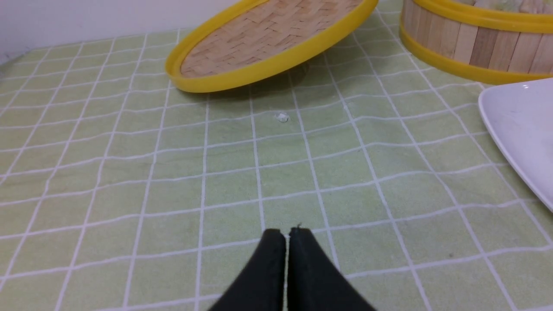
The surface at 516,278 and the surface at 111,216 sit about 11.6 inches from each other.
The image puts the surface at 348,71 at a depth of 17.6 inches.
From the viewpoint of this photo, the surface at 516,278 is 9.6 inches away.
The surface at 286,99 and the surface at 361,217 sit about 6.9 inches from each other.
In this image, the depth of the surface at 286,99 is roughly 16.5 inches.
